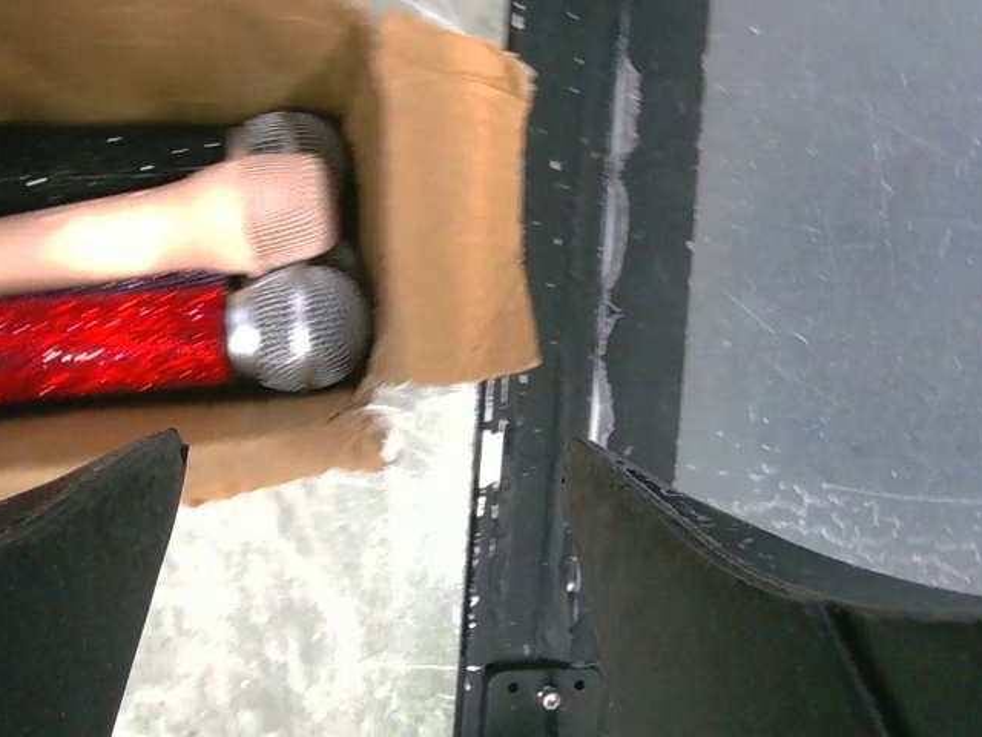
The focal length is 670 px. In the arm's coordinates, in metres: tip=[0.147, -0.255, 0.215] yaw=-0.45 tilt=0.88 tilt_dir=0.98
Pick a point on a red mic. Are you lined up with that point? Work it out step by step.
Red mic: at (54, 346)
Spot straight below the gripper: (345, 422)
Gap right in the picture ≈ -0.105 m
Gap up in the picture ≈ 0.025 m
Picture right, in the arm's axes = (cos(yaw), sin(yaw)) = (cos(-0.45), sin(-0.45)) = (0.900, -0.435)
Picture up, in the arm's axes = (-sin(yaw), cos(yaw)) = (0.435, 0.900)
Move = gap right × picture right + gap up × picture up = -0.105 × (0.900, -0.435) + 0.025 × (0.435, 0.900) = (-0.084, 0.068) m
Target = tip + move = (0.147, -0.255) + (-0.084, 0.068) = (0.063, -0.187) m
Distance to move = √((-0.084)² + 0.068²) = 0.108 m
Lined up (within 0.02 m)? 0.108 ≥ 0.02, so no
